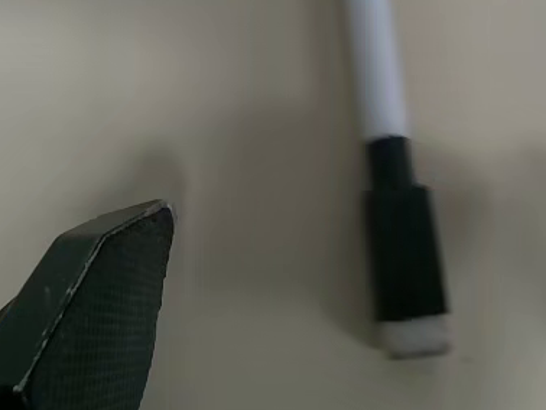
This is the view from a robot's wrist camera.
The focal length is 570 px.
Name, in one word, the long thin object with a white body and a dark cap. Marker
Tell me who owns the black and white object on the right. Can't tell from the photo.
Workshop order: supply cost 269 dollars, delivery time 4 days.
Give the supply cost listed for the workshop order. The supply cost is 269 dollars.
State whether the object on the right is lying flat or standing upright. It is lying flat on the surface.
camera to the white-bodied marker at column 386, row 101 distance pls
No need to be exact. 4 inches
Tell me the distance from the viewpoint to pixel column 192, row 194. No need to be exact. 4 inches
